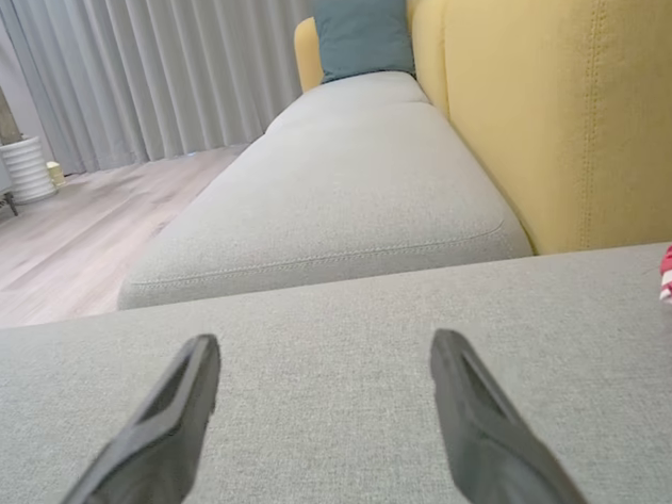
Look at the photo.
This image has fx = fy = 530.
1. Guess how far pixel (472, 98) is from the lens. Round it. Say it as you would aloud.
one hundred nine centimetres
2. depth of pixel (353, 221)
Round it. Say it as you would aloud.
sixty-nine centimetres
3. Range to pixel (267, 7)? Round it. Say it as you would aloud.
three hundred fifty-eight centimetres
